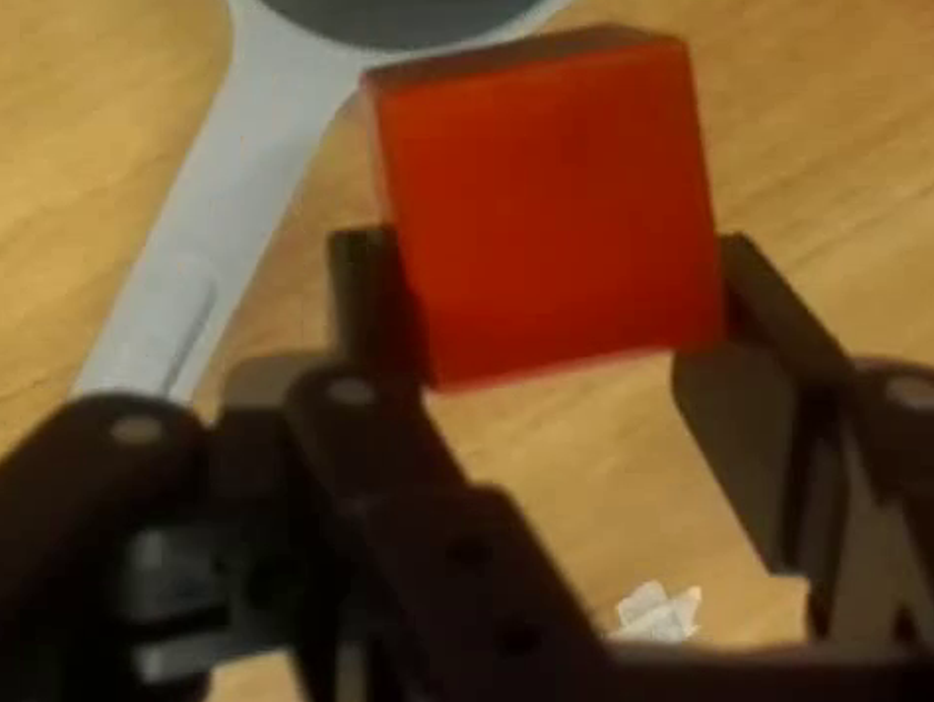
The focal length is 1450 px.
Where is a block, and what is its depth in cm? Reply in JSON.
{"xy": [548, 211], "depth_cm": 15.0}
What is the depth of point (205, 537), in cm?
11.6
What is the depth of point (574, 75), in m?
0.148
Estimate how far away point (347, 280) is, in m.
0.155
